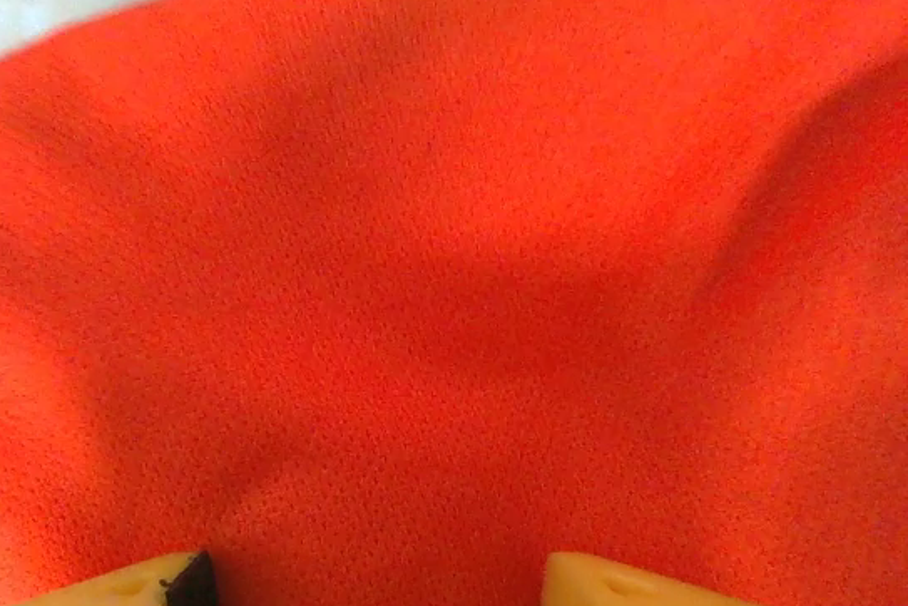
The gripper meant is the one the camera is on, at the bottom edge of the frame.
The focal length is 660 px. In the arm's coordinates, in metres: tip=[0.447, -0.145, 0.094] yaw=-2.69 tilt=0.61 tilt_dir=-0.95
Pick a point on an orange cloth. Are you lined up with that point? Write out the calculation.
Orange cloth: pixel (385, 267)
Where the gripper would land, going straight down: (381, 578)
Error right in the picture ≈ 0.001 m
Error up in the picture ≈ 0.050 m
Picture right, in the arm's axes = (cos(yaw), sin(yaw)) = (cos(-2.69), sin(-2.69)) = (-0.900, -0.436)
Picture up, in the arm's axes = (-sin(yaw), cos(yaw)) = (0.436, -0.900)
Move = error right × picture right + error up × picture up = 0.001 × (-0.900, -0.436) + 0.050 × (0.436, -0.900) = (0.021, -0.045) m
Goal = tip + move = (0.447, -0.145) + (0.021, -0.045) = (0.468, -0.190) m
Distance to move = √(0.021² + (-0.045)²) = 0.050 m
Lined up (within 0.02 m)? 0.050 ≥ 0.02, so no
